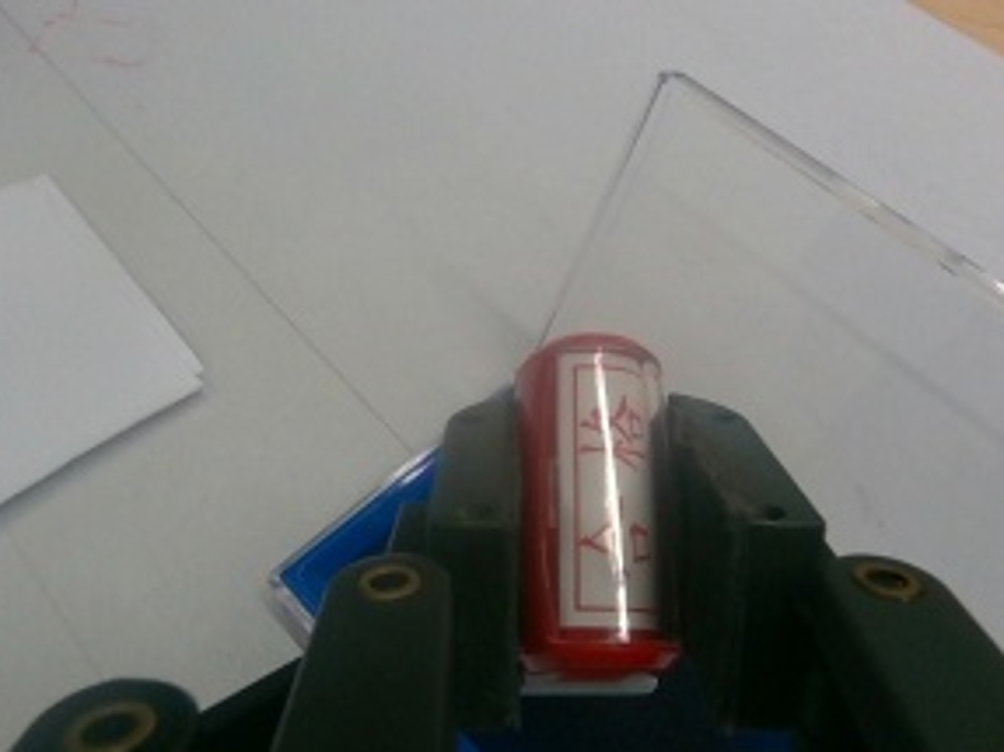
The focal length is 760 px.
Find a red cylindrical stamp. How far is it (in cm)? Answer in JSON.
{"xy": [589, 386], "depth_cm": 10.2}
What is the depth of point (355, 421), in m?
0.211
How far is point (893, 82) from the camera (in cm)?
30.1
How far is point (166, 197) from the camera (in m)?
0.248
